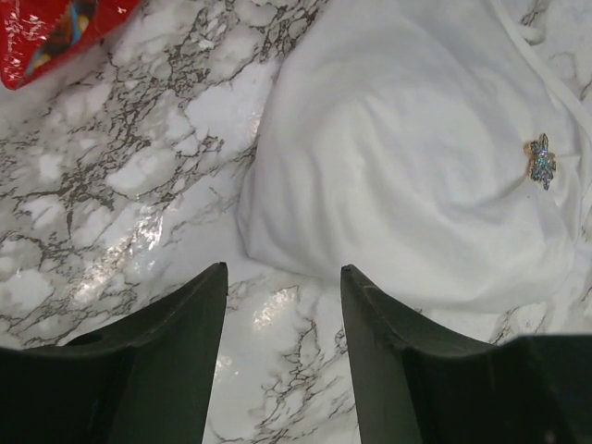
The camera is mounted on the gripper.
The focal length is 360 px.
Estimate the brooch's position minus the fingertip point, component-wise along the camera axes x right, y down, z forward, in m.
(0.197, -0.066, 0.132)
